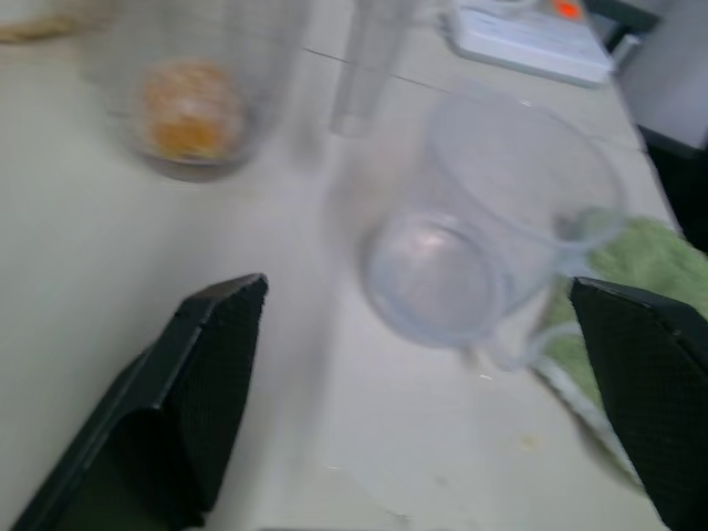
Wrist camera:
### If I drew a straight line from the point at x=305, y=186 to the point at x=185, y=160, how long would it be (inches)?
Straight line: 3.0 in.

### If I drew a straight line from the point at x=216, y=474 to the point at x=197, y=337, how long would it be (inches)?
Straight line: 0.9 in.

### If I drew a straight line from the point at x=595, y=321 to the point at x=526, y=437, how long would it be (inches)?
Straight line: 6.6 in.

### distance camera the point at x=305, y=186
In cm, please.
28.3 cm from the camera.

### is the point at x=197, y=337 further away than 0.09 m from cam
No.

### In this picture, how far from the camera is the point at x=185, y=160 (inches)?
9.5 in.

